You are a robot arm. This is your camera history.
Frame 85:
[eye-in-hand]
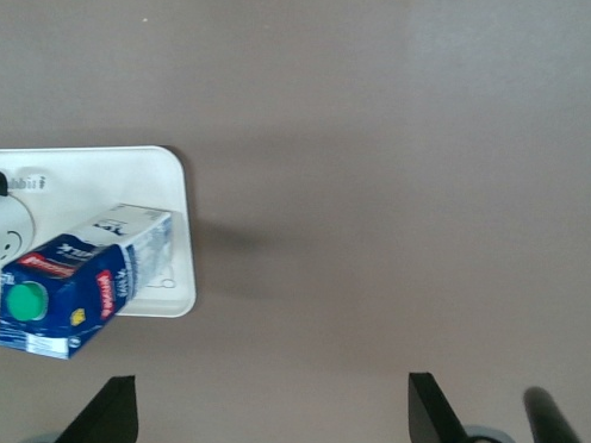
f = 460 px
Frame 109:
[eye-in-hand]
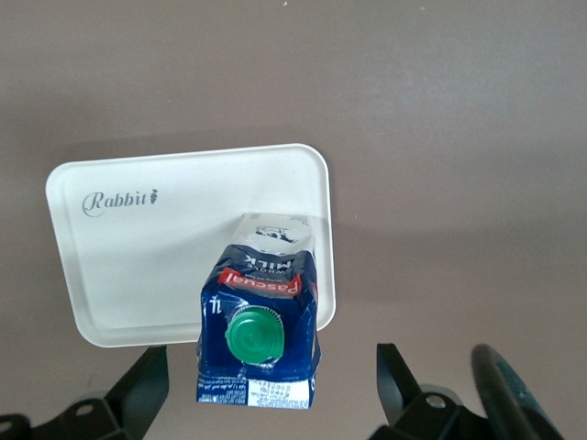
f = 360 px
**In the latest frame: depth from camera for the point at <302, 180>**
Depth: 38.8 centimeters.

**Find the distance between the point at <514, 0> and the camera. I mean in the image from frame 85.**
Looks like 44.3 centimeters.

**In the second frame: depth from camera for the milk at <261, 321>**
The camera is 20.4 centimeters from the milk at <261, 321>.

